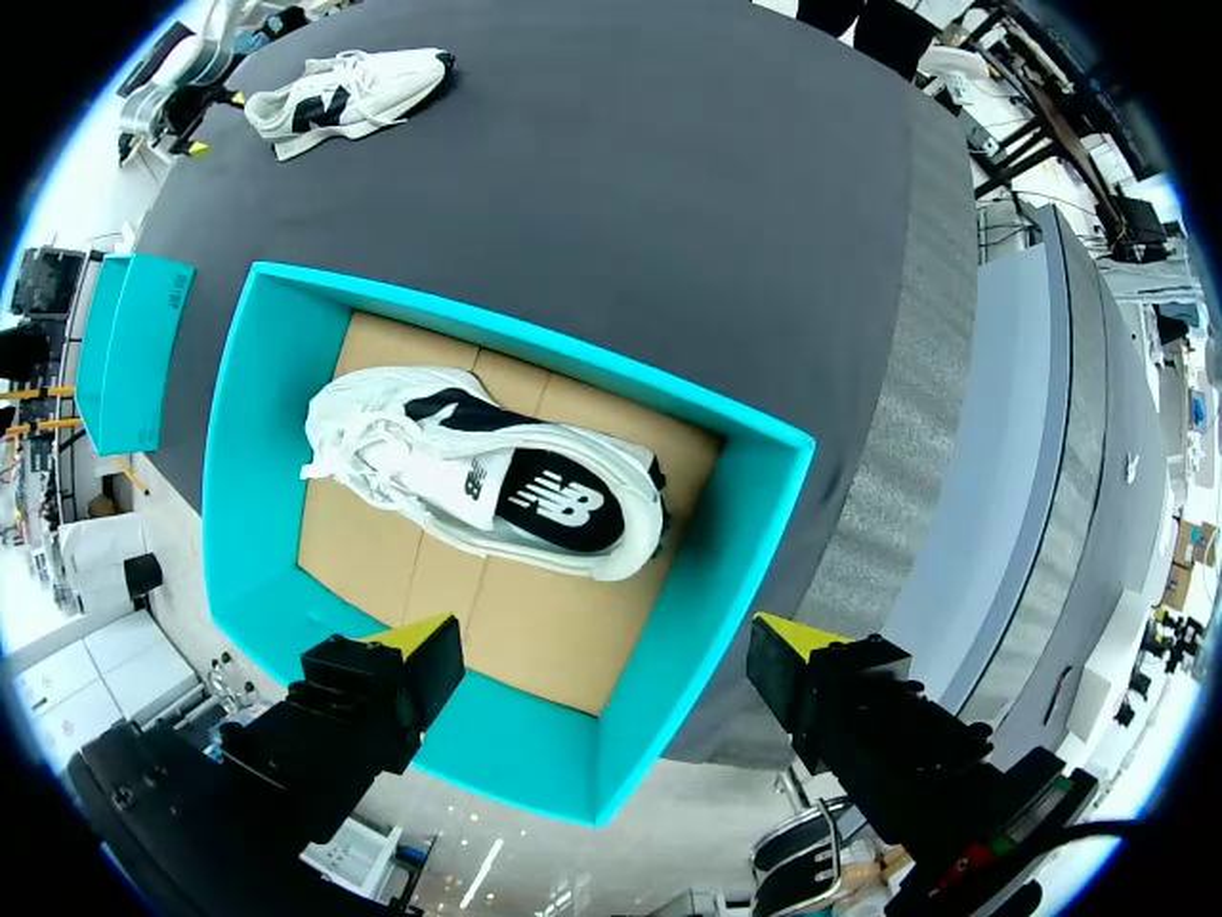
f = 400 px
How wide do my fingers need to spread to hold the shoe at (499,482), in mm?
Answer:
Around 87 millimeters, I'd say.
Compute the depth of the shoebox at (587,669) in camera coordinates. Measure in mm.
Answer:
Maybe 333 millimeters.
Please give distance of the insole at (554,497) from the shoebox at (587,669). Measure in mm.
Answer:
Estimated: 176 millimeters.
